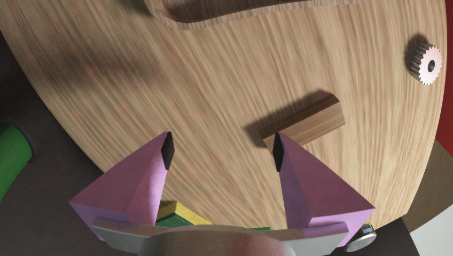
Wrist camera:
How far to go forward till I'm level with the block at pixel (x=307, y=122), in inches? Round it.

2

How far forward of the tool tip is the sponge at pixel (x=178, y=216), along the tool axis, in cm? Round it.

4

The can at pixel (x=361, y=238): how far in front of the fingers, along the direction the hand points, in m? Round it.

0.05

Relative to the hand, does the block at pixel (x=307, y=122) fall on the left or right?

right

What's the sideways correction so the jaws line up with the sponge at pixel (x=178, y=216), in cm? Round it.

left 7

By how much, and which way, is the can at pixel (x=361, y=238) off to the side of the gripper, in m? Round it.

right 0.30

